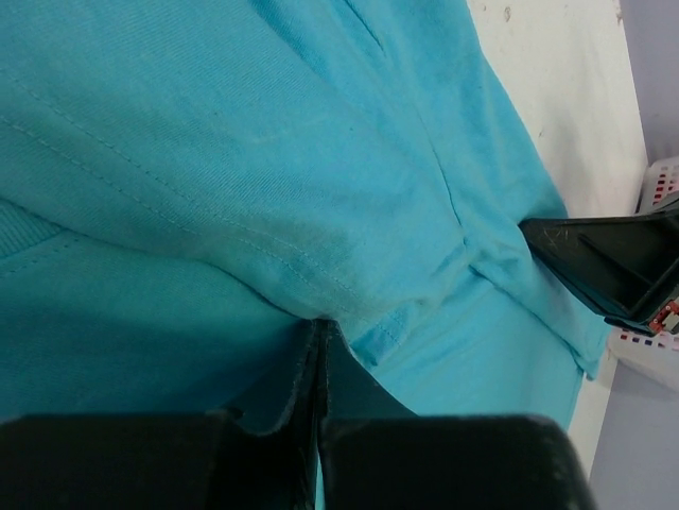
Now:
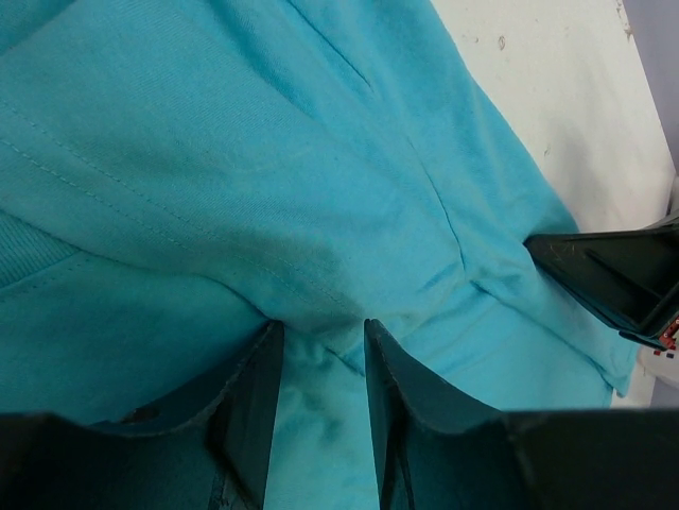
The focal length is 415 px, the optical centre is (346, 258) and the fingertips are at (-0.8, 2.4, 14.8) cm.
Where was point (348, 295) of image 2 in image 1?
[360, 283]
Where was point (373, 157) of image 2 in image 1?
[384, 130]
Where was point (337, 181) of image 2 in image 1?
[352, 155]
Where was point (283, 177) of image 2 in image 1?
[297, 148]
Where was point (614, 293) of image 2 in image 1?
[605, 279]
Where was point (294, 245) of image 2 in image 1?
[307, 231]
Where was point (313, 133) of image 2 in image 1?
[327, 98]
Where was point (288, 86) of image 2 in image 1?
[299, 42]
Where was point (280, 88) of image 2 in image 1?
[292, 44]
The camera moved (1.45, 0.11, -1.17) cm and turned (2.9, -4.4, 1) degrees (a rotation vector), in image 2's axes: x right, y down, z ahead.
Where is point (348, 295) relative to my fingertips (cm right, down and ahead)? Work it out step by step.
Match in image 1: (360, 283)
Lens distortion: small
With the camera's turn undone = (360, 283) rotated by (-2.9, 4.4, -1) degrees = (393, 304)
Parallax in x = 393 − 348 = 45 px
Pixels from centre = 393 − 346 = 47 px
Depth = (focal length × move right − pixels from centre × move ahead) / parallax = (415 × 1.45 − 47 × (-1.17)) / 45 = (601.75 − (-54.99)) / 45 = 656.74 / 45 = 14.6 cm
Right of the camera = (x − centre x) × depth / focal length = (348 − 346) × 14.6 / 415 = 0.1 cm
Down from the camera = (y − centre y) × depth / focal length = (295 − 258) × 14.6 / 415 = 1.3 cm
From the fingertips = (right, down, depth) − fingertips = (0.1, 1.3, 14.6) − (-0.8, 2.4, 14.8) = (0.9, -1.1, -0.2) cm
Between the fingers? maybe
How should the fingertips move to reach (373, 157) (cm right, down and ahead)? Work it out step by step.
Match in image 1: (384, 130)
Lens distortion: small
With the camera's turn undone = (384, 130) rotated by (-2.9, 4.4, -1) degrees = (414, 151)
Parallax in x = 414 − 373 = 41 px
Pixels from centre = 414 − 346 = 68 px
Depth = (focal length × move right − pixels from centre × move ahead) / parallax = (415 × 1.45 − 68 × (-1.17)) / 41 = (601.75 − (-79.56)) / 41 = 681.31 / 41 = 16.6 cm
Right of the camera = (x − centre x) × depth / focal length = (373 − 346) × 16.6 / 415 = 1.1 cm
Down from the camera = (y − centre y) × depth / focal length = (157 − 258) × 16.6 / 415 = -4.0 cm
From the fingertips = (right, down, depth) − fingertips = (1.1, -4.0, 16.6) − (-0.8, 2.4, 14.8) = (1.9, -6.4, 1.8) cm
Between the fingers? no
